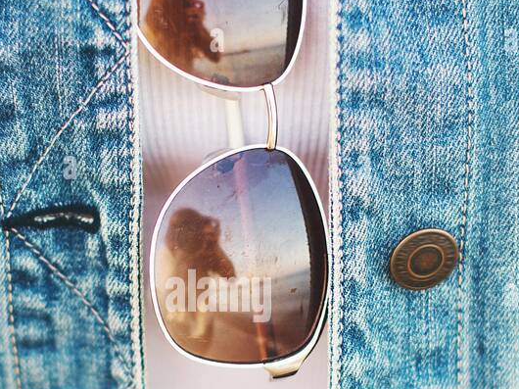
line length the sunglasses at pixel x=248, y=188 to the sunglasses lens at pixel x=241, y=259 = 1.9 cm.
true width of the sunglasses lens at pixel x=241, y=259 = 5.7 cm.
depth to the sunglasses lens at pixel x=241, y=259 = 35.1 cm.
sensor-to-sunglasses at pixel x=248, y=188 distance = 34.6 cm.
